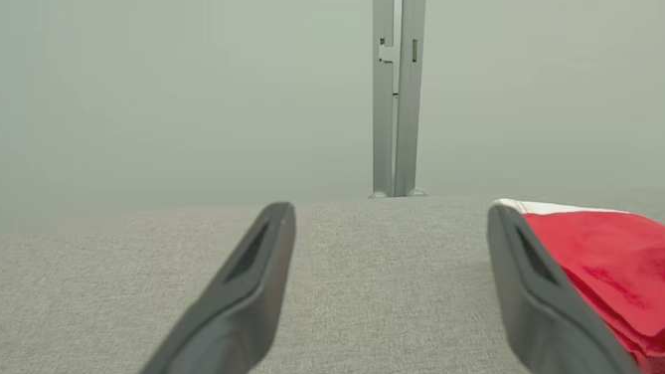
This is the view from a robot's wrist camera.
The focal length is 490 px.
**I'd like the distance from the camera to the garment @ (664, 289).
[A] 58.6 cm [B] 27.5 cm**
B

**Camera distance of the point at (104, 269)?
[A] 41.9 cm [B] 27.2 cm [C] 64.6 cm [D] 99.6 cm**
A

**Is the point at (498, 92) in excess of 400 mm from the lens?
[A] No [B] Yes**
B

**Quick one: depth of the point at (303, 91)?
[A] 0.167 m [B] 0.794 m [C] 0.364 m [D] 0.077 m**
B

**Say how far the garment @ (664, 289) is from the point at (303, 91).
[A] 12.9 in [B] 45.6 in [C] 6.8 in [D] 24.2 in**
D

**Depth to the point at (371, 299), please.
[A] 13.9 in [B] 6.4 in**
A

